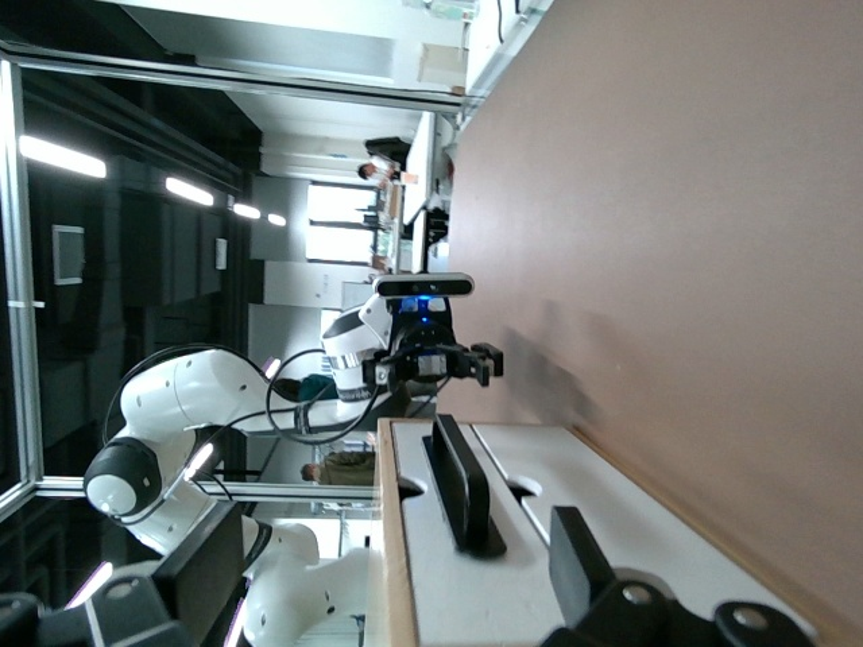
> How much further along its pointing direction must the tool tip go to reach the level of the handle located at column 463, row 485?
0.132 m
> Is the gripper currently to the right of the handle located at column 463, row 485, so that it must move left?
No
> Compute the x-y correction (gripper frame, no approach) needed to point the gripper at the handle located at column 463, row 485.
0.028 m right, 0.048 m down
